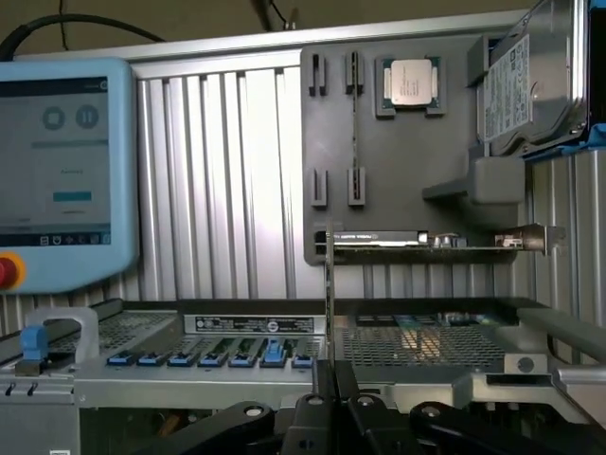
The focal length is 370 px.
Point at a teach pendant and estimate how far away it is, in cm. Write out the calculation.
Location: (57, 171)
Edge pixels: (69, 60), (69, 290)
Apparent size = 290 - 60 = 230 px
True size ≈ 22.5 cm
Distance = focal length * true size / apparent size = 370 * 22.5 / 230 = 36.2 cm
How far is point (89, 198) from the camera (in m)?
0.364
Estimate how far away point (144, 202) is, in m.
0.391
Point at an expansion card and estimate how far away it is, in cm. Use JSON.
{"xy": [417, 242], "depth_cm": 28.9}
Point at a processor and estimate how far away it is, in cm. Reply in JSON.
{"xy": [409, 84], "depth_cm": 35.1}
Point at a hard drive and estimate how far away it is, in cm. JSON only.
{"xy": [530, 80], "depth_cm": 26.2}
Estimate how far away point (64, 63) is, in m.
0.361
